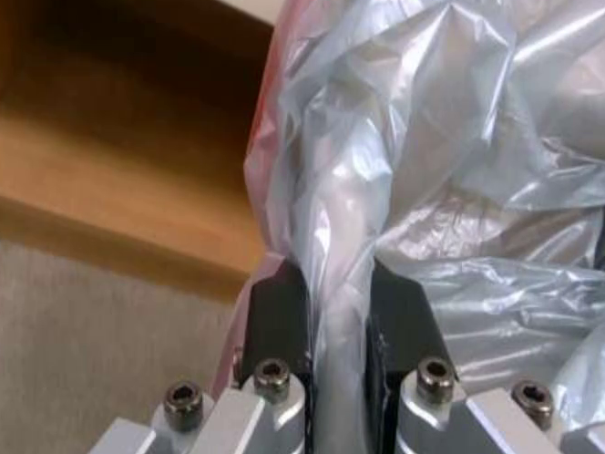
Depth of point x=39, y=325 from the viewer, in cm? 42.1 cm
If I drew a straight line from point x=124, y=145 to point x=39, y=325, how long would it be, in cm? 16.5 cm
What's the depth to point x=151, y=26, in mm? 604 mm
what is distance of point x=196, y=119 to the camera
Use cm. 55.2 cm
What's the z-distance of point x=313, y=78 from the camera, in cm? 12.7 cm
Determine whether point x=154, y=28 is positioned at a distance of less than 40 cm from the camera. no
